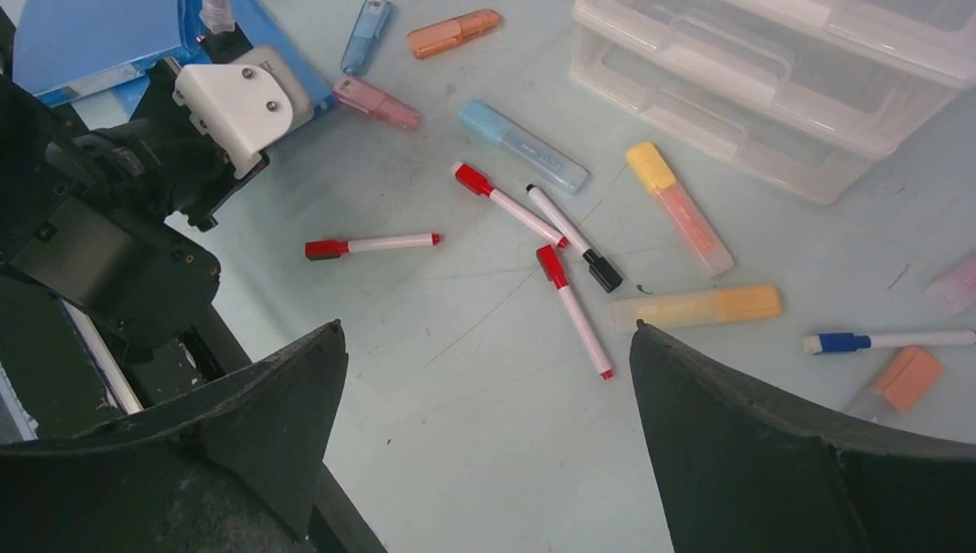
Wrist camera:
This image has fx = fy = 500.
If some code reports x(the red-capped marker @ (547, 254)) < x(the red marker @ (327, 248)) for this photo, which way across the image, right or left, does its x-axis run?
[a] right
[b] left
[b] left
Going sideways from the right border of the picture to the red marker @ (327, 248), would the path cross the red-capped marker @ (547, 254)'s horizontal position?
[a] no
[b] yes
[b] yes
